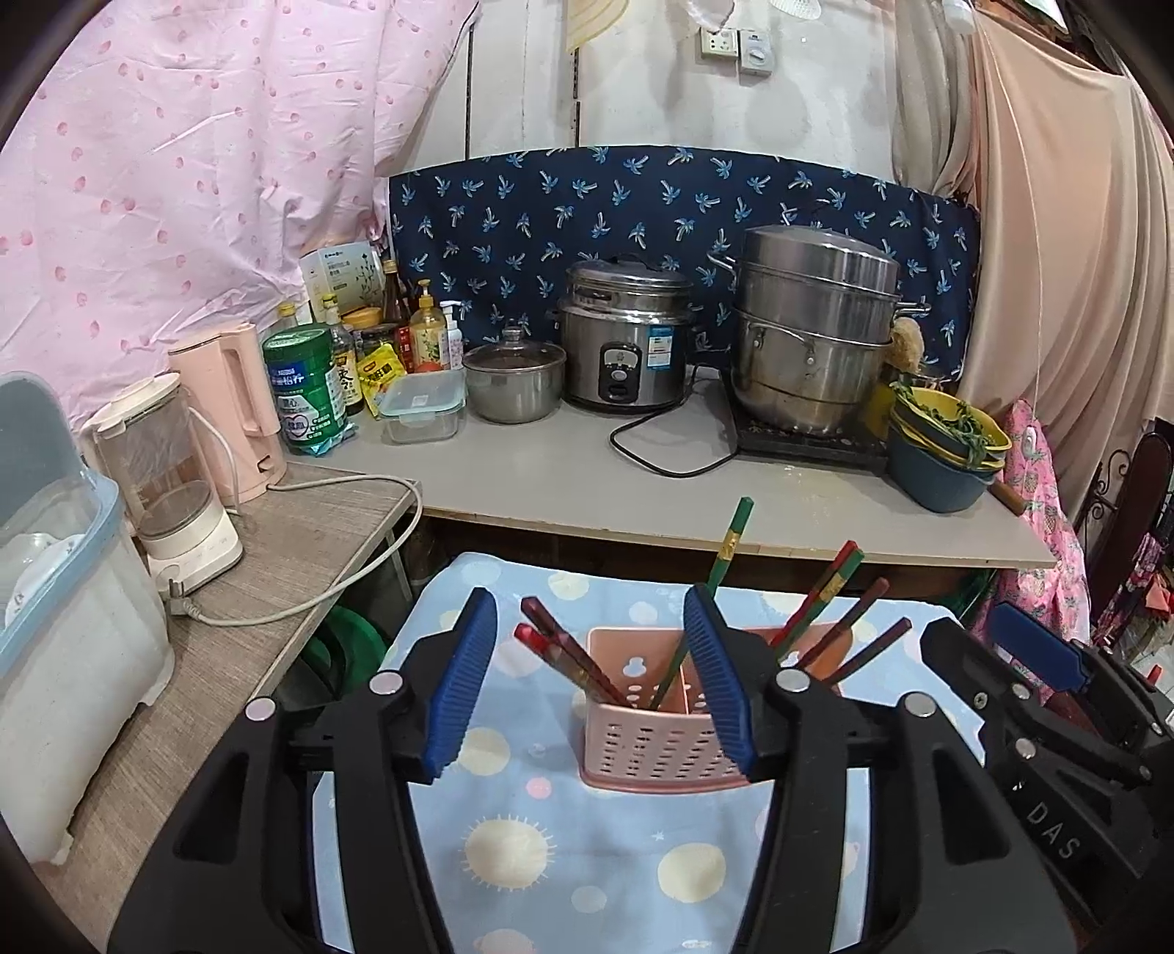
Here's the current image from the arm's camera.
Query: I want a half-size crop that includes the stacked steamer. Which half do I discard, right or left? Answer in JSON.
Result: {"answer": "left"}
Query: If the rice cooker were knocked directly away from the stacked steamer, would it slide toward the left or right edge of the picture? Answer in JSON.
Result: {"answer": "left"}
